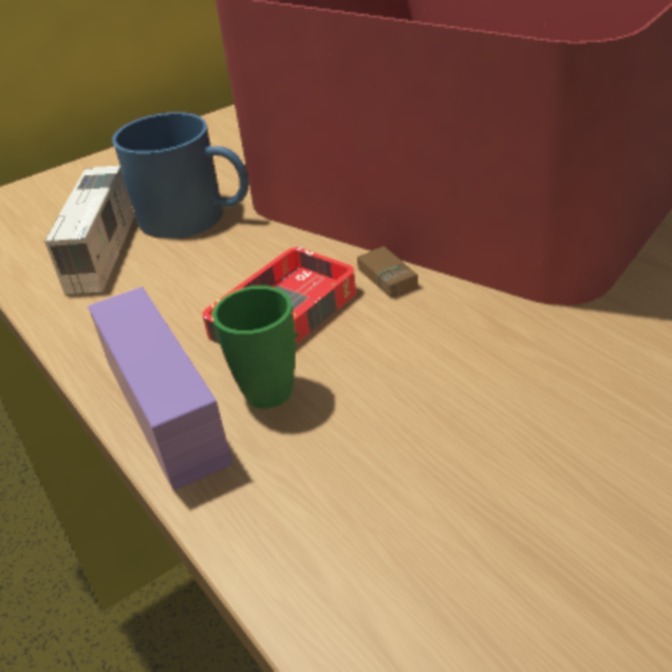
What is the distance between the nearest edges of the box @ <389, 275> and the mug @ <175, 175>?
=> Roughly 15 centimetres.
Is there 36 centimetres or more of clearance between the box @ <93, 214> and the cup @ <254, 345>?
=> No.
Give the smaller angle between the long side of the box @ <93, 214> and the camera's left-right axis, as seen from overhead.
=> Roughly 89°.
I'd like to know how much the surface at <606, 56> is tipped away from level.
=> Roughly 90°.
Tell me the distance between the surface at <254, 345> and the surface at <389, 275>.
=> Roughly 19 centimetres.
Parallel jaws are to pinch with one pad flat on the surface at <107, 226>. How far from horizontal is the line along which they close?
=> Roughly 0°.
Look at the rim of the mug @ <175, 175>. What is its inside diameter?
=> Roughly 9 centimetres.
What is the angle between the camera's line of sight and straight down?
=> Roughly 52°.
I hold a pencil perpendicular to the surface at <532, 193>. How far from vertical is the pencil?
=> Roughly 90°.
